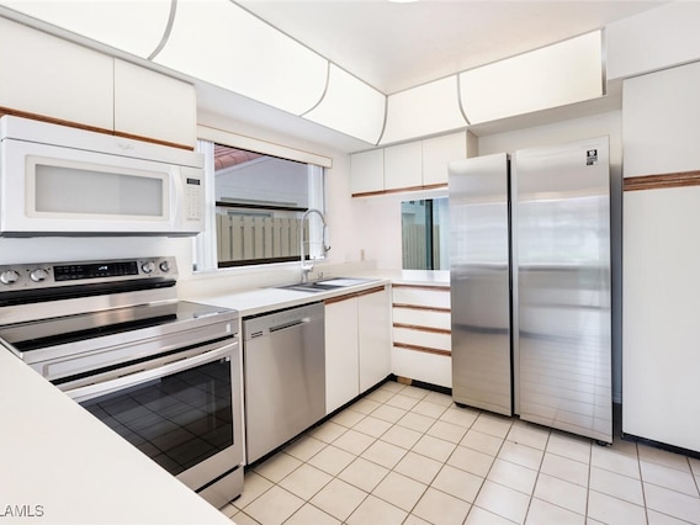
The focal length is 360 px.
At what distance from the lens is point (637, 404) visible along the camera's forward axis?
2.09m

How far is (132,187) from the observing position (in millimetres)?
1643

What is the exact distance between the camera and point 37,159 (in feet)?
4.52

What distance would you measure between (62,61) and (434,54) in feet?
6.85

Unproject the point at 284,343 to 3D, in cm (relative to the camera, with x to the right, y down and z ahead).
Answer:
(-38, 46, 205)

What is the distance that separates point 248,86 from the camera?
6.86 feet

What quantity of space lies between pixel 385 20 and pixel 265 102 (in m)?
0.84

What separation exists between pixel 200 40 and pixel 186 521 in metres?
2.06

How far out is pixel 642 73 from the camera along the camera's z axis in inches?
79.5

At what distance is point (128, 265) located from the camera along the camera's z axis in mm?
1845

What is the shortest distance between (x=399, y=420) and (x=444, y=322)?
80 cm

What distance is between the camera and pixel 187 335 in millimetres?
1554

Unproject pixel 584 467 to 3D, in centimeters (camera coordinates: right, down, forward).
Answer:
(126, 111, 193)

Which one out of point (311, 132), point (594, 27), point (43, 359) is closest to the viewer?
point (43, 359)

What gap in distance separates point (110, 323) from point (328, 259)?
6.72 ft

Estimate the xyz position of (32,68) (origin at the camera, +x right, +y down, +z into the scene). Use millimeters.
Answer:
(-1279, -782, 1458)

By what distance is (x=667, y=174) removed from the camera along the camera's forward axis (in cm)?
197

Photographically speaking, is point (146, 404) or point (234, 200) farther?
point (234, 200)

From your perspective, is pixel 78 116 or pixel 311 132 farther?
pixel 311 132

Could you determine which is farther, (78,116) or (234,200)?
(234,200)

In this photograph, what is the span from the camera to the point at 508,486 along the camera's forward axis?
1791mm

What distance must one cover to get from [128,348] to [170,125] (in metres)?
1.16

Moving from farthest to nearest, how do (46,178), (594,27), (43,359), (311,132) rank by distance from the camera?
(311,132) > (594,27) > (46,178) > (43,359)
